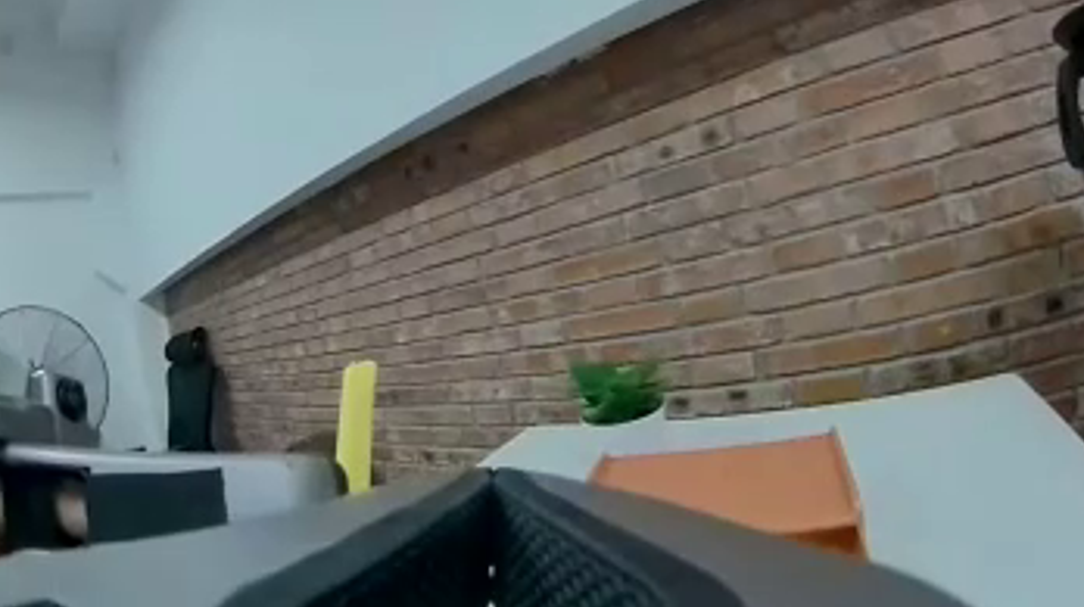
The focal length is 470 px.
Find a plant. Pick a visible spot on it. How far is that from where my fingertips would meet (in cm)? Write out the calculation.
Where the fingertips would meet: at (460, 463), depth ≈ 10.7 cm
Plant: at (615, 393), depth ≈ 54.3 cm
Ahead = object depth - fingertip depth = 54.3 - 10.7 = 43.6 cm
Right of the fingertips ≈ 15.8 cm
Down from the fingertips ≈ 13.0 cm
Total distance = √(ahead² + right² + down²) = √(43.6² + 15.8² + 13.0²) = 48.2 cm
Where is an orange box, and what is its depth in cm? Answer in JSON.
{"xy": [786, 490], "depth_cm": 32.7}
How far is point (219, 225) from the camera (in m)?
1.70
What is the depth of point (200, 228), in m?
1.82
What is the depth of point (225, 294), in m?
2.02
